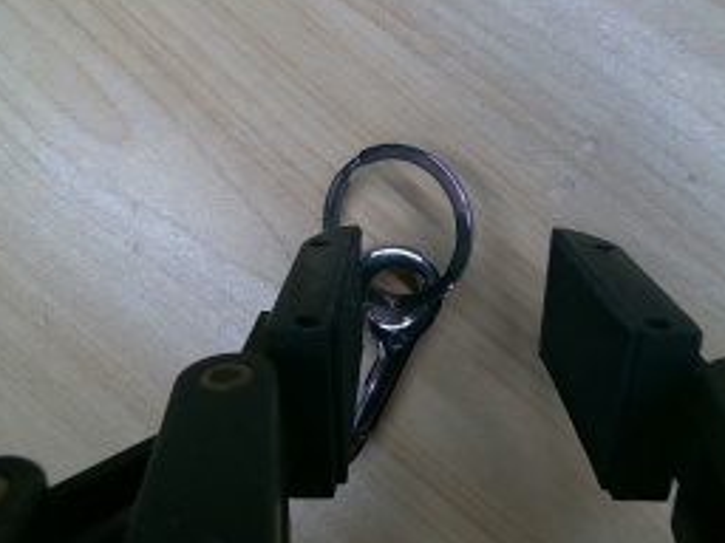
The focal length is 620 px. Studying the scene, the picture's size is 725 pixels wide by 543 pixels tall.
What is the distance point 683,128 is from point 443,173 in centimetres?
4.6

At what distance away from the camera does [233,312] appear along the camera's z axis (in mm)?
124

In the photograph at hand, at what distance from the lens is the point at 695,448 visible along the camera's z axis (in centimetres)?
6.6

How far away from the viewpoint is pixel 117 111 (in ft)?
0.41

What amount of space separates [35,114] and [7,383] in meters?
0.06

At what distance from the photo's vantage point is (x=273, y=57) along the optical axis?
0.12 meters

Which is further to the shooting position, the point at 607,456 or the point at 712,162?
the point at 712,162

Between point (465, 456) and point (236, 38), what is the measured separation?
0.09 m

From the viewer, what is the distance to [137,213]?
0.13 metres

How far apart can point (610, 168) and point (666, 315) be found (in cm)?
5.0

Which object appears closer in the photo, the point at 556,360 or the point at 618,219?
the point at 556,360

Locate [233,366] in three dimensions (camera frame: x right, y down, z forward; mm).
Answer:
(-14, 11, 71)

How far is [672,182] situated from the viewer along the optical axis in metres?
0.11

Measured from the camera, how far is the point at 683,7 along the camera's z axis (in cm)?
10.9

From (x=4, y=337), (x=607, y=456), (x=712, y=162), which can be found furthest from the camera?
(x=4, y=337)

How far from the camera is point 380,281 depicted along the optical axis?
0.12 m

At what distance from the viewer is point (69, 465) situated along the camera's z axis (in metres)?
0.13

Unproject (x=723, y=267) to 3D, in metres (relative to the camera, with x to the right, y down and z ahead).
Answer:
(0.068, -0.001, 0.111)

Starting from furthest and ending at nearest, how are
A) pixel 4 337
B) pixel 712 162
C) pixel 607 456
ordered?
pixel 4 337, pixel 712 162, pixel 607 456

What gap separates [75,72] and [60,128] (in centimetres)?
1.2

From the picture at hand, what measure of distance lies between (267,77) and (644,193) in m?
0.08

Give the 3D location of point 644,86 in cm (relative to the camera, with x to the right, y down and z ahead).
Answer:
(5.3, -3.5, 11.1)

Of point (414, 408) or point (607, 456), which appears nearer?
point (607, 456)
